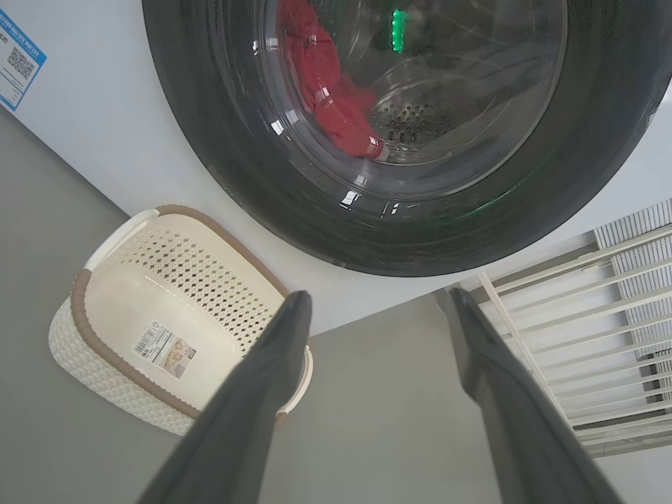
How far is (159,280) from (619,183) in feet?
2.047

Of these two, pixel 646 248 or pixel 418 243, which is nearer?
pixel 418 243

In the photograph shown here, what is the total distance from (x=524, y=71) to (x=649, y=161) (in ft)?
0.580

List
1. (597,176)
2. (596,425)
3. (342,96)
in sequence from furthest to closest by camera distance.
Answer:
1. (596,425)
2. (342,96)
3. (597,176)

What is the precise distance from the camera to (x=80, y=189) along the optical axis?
49.6cm

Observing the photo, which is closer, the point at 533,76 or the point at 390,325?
the point at 533,76

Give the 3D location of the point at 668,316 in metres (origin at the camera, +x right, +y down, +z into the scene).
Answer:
(1.456, 0.286, 1.326)

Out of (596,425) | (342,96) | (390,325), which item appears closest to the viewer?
(342,96)

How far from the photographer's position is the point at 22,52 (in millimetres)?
386

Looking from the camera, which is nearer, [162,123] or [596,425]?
[162,123]

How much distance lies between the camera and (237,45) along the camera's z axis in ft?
1.083

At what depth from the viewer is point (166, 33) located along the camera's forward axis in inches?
12.50

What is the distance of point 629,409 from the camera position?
1.761 m

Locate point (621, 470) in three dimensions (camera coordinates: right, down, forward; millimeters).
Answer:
(1706, 1324, 1846)

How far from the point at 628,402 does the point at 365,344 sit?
1913 mm

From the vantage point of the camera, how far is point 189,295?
0.550 metres

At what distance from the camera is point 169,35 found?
31.8 cm

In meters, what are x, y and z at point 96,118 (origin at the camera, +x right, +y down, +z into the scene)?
(-0.280, -0.157, 0.425)

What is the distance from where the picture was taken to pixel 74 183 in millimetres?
492

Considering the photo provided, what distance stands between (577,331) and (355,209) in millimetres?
1780

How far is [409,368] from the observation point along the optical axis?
1.066 m

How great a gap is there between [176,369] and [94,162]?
0.294 m

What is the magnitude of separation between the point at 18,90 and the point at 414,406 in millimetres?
1048
